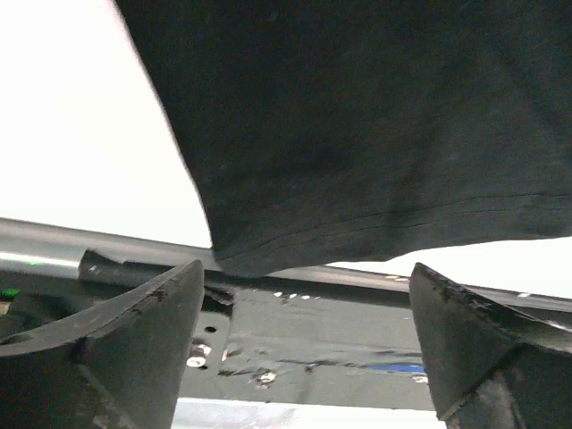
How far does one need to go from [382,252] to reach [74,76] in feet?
0.456

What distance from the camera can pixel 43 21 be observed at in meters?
0.115

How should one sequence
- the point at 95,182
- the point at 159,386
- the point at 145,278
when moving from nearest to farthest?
1. the point at 159,386
2. the point at 95,182
3. the point at 145,278

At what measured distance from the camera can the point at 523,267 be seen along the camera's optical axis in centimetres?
19.0

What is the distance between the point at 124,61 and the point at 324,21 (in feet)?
0.207

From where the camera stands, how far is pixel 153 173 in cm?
15.0

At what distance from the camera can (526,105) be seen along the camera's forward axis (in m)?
0.132

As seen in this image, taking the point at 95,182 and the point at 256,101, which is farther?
the point at 95,182

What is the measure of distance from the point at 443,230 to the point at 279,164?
8.2cm

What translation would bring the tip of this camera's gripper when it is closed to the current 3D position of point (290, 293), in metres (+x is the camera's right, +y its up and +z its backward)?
(-0.004, -0.020, -0.047)

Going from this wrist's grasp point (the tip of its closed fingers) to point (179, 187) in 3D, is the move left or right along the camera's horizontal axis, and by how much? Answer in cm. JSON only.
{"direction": "left", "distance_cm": 4.9}

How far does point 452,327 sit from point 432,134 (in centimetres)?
7.2

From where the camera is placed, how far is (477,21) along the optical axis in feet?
0.372

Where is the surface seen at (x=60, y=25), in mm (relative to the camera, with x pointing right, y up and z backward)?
(-66, 55, -116)

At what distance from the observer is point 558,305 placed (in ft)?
0.699

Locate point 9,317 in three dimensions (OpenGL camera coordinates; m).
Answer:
(-0.116, -0.044, -0.167)

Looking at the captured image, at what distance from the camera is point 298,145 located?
14.1 centimetres

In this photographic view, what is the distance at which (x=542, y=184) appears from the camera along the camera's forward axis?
0.154 metres

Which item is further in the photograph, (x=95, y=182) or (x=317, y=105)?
(x=95, y=182)

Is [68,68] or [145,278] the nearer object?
[68,68]

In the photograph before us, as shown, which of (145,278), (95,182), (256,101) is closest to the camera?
(256,101)

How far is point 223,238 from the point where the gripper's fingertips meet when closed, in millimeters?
41

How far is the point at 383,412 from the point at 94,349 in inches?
10.80

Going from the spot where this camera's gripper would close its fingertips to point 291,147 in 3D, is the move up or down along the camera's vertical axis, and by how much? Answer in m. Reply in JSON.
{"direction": "up", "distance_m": 0.045}

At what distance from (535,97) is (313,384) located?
0.213 metres

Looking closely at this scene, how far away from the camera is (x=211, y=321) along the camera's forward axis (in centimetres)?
20.1

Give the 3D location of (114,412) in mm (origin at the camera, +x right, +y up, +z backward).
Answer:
(-37, -43, -85)
